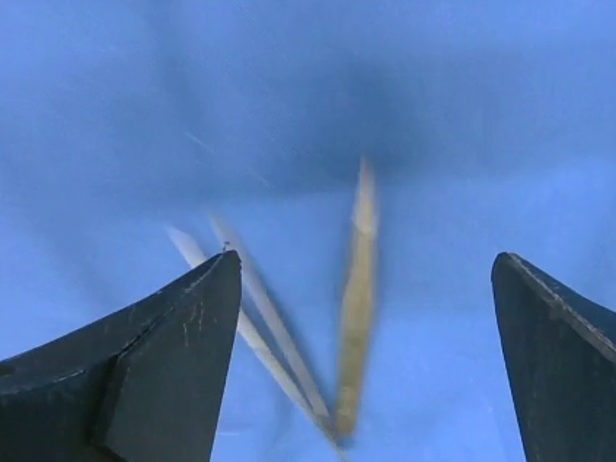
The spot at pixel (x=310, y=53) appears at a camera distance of 0.162 meters.
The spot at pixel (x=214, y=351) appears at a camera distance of 0.130 meters.
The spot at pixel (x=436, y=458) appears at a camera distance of 0.262 meters.
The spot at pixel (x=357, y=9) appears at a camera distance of 0.156 meters.
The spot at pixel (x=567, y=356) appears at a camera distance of 0.092 meters.
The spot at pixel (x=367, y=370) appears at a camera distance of 0.229 meters.
